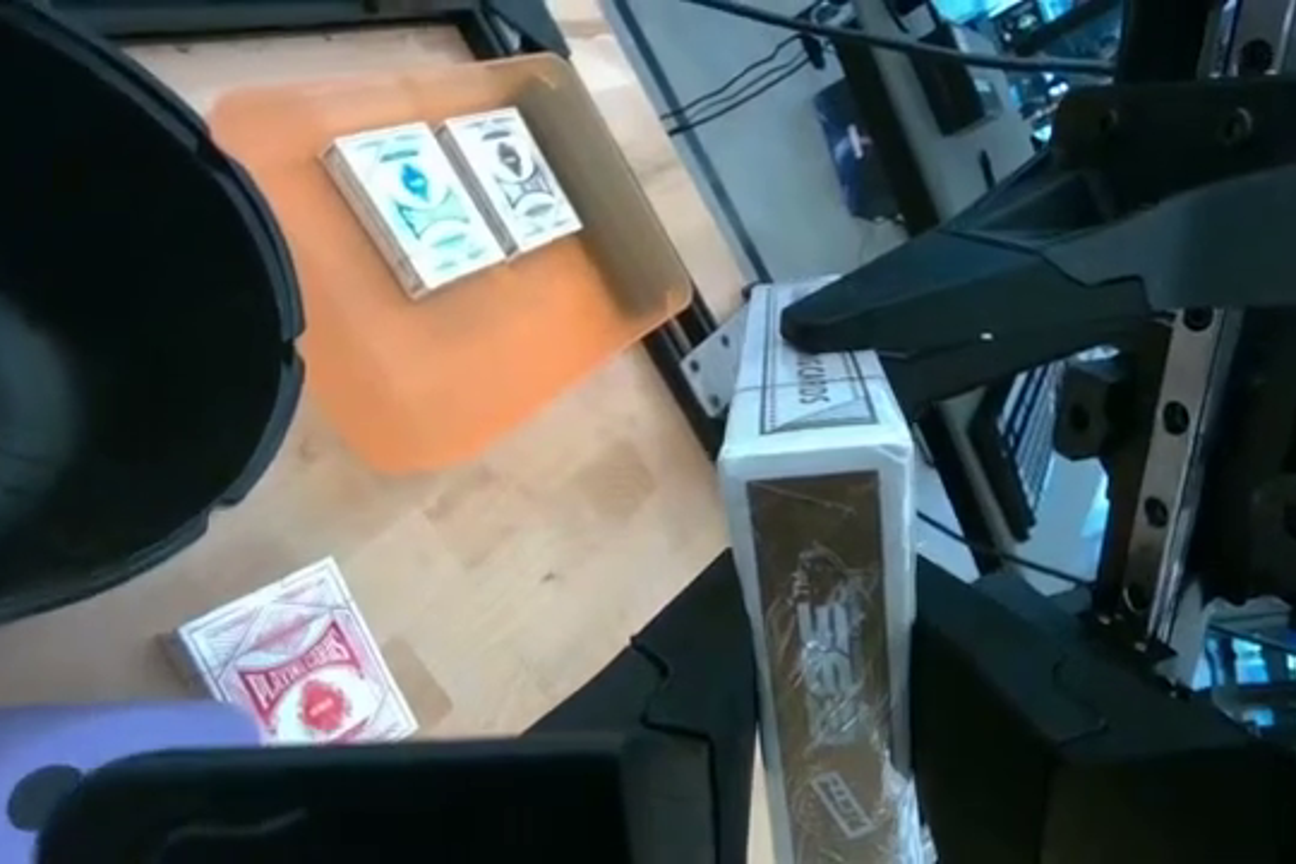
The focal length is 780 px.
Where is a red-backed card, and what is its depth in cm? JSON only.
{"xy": [282, 656], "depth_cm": 32.9}
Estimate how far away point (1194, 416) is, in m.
0.15
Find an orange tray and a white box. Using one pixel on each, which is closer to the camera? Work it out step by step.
Orange tray: pixel (438, 368), depth ≈ 44.3 cm
White box: pixel (817, 464), depth ≈ 8.3 cm
Compare the depths: 8.3 < 44.3
Answer: white box
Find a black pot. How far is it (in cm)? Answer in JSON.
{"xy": [138, 303], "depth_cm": 28.1}
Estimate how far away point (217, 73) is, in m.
0.39
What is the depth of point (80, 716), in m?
0.23
